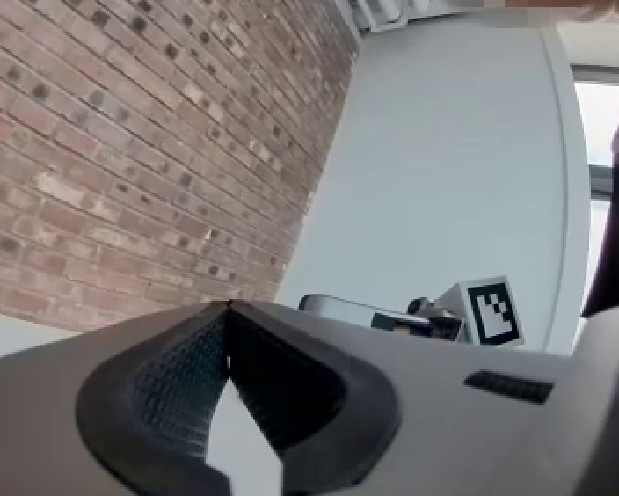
* **camera distance pixel column 440, row 41 minus pixel column 48, row 87 (cm):** 96
* **depth of pixel column 317, row 57 (cm):** 107
* **camera depth of pixel column 213, row 234 (cm):** 86
* **range to pixel column 320, row 210 (cm):** 132
